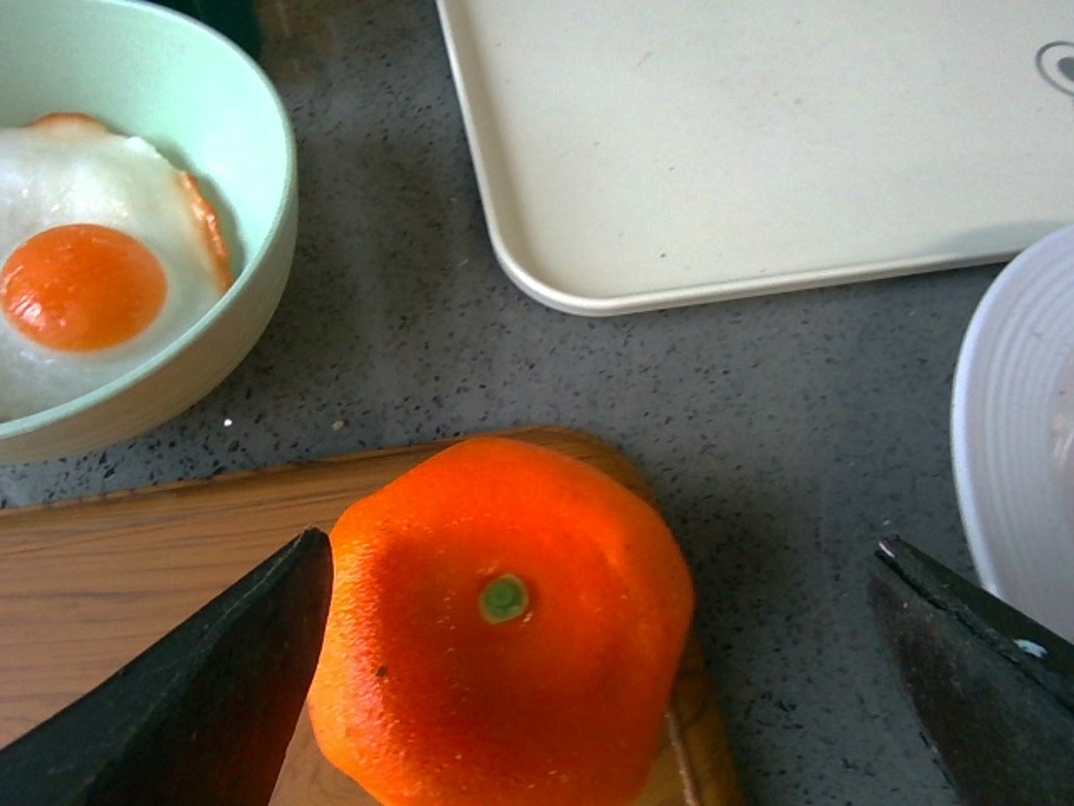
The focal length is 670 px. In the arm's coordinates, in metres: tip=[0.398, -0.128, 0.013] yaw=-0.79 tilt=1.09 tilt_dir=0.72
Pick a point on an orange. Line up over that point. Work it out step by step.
Orange: pixel (512, 595)
Where the gripper would land: (583, 571)
Gap right in the image: about -0.011 m
Gap up in the image: about -0.004 m
Image right, in the arm's axes = (cos(yaw), sin(yaw)) = (cos(-0.79), sin(-0.79)) = (0.704, -0.710)
Image up, in the arm's axes = (-sin(yaw), cos(yaw)) = (0.710, 0.704)
Move = gap right * image right + gap up * image up = -0.011 * (0.704, -0.710) + (-0.004) * (0.710, 0.704) = (-0.011, 0.005) m
New position = tip + move = (0.398, -0.128) + (-0.011, 0.005) = (0.387, -0.123) m
Distance to move = sqrt((-0.011)^2 + 0.005^2) = 0.012 m
Lined up already (within 0.02 m)? 0.012 < 0.02, so yes
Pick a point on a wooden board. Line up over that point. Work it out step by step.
Wooden board: pixel (103, 571)
Where the gripper would land: (583, 571)
Gap right in the image: about -0.103 m
Gap up in the image: about 0.015 m
Image right, in the arm's axes = (cos(yaw), sin(yaw)) = (cos(-0.79), sin(-0.79)) = (0.704, -0.710)
Image up, in the arm's axes = (-sin(yaw), cos(yaw)) = (0.710, 0.704)
Move = gap right * image right + gap up * image up = -0.103 * (0.704, -0.710) + 0.015 * (0.710, 0.704) = (-0.062, 0.084) m
New position = tip + move = (0.398, -0.128) + (-0.062, 0.084) = (0.336, -0.044) m
Distance to move = sqrt((-0.062)^2 + 0.084^2) = 0.104 m
Lined up already (within 0.02 m)? 0.104 >= 0.02, so no
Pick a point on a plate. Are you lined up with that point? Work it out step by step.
Plate: pixel (1012, 402)
Where the gripper would land: (583, 571)
Gap right in the image: about 0.123 m
Gap up in the image: about 0.060 m
Image right, in the arm's axes = (cos(yaw), sin(yaw)) = (cos(-0.79), sin(-0.79)) = (0.704, -0.710)
Image up, in the arm's axes = (-sin(yaw), cos(yaw)) = (0.710, 0.704)
Move = gap right * image right + gap up * image up = 0.123 * (0.704, -0.710) + 0.060 * (0.710, 0.704) = (0.129, -0.045) m
New position = tip + move = (0.398, -0.128) + (0.129, -0.045) = (0.527, -0.173) m
Distance to move = sqrt(0.129^2 + (-0.045)^2) = 0.137 m
Lined up (within 0.02 m)? 0.137 >= 0.02, so no
